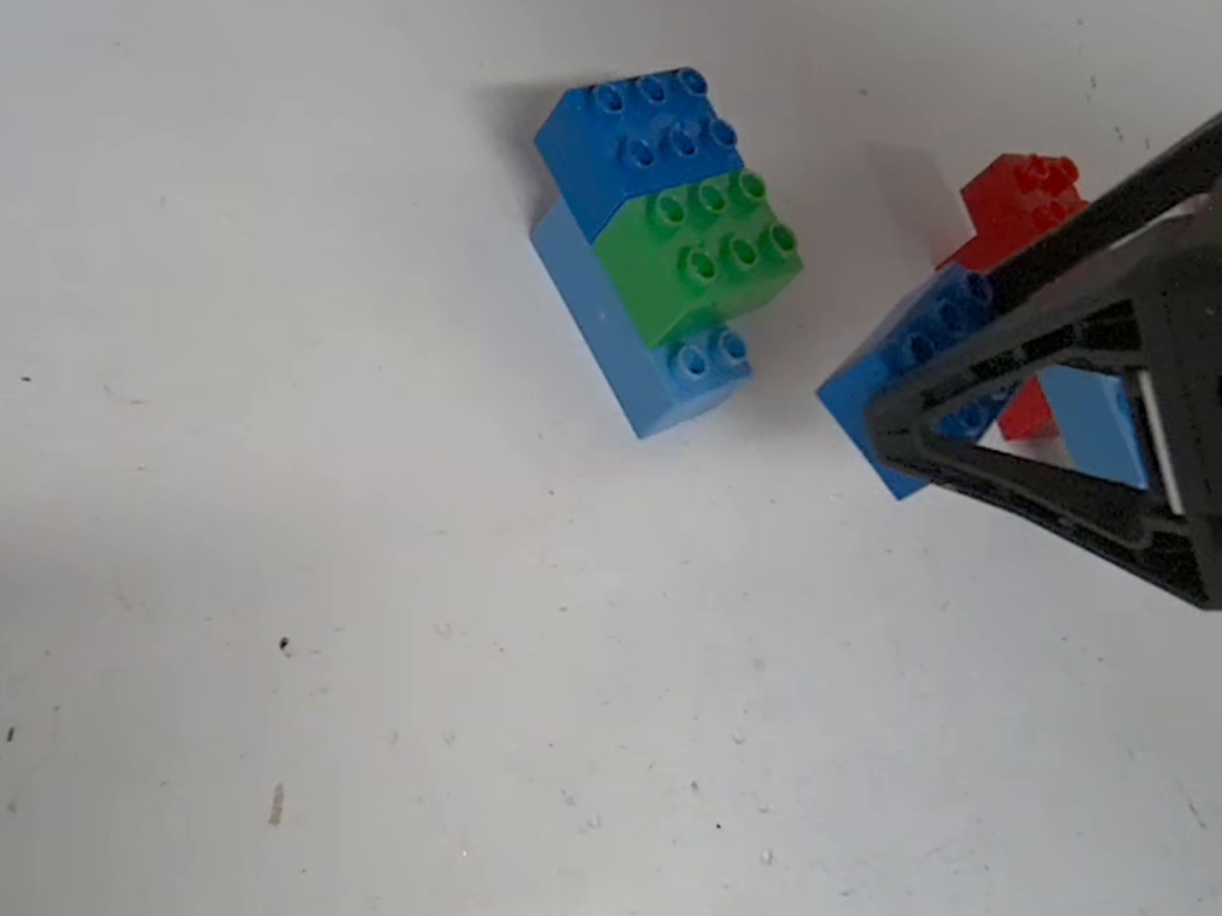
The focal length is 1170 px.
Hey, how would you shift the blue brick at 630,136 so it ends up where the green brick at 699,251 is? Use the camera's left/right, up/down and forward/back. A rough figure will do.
16 millimeters to the right; 30 millimeters down; 9 millimeters back.
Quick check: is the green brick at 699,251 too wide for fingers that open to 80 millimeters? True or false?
False.
